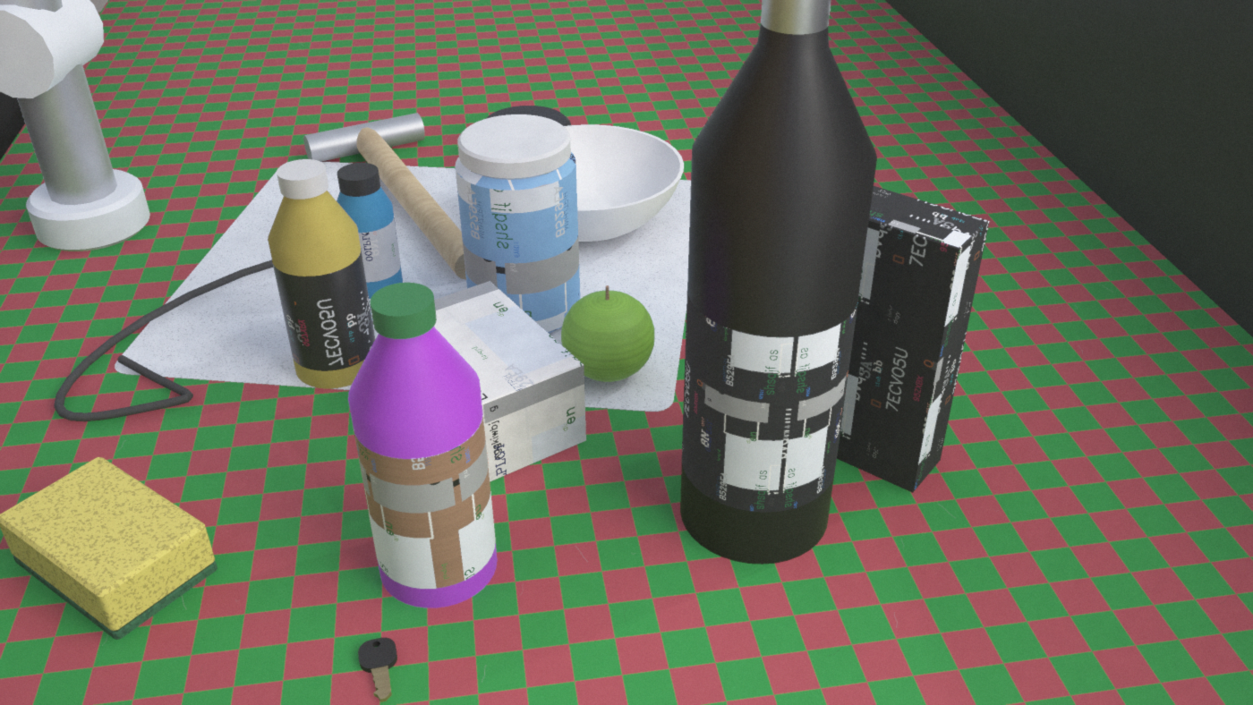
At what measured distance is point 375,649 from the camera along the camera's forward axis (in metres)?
0.584

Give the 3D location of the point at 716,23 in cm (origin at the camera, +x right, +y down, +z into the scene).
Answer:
(11.0, -40.2, 138.0)

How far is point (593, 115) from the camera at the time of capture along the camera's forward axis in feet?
3.782

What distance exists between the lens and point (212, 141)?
1.104 meters

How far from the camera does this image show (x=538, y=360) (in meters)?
0.694

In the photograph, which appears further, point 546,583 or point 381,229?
point 381,229

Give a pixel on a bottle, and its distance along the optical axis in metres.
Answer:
[371, 224], 0.833 metres

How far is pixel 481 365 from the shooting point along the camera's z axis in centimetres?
69.0

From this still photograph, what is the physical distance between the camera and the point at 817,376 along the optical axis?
568 mm

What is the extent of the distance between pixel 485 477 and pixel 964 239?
281mm

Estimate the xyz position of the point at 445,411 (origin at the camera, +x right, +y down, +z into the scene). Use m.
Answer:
(-0.088, 0.029, 0.546)

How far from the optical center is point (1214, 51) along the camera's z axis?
2.732 ft

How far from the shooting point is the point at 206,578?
0.630 meters

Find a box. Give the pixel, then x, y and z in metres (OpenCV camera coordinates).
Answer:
(908, 335), at (0.158, -0.009, 0.633)

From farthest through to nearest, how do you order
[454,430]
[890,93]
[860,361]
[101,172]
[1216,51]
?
[890,93], [101,172], [1216,51], [860,361], [454,430]

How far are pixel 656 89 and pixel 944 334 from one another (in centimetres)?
66.6

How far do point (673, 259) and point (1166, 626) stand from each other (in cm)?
45.8

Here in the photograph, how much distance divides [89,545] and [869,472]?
1.470ft

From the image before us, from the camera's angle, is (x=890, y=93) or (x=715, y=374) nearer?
(x=715, y=374)
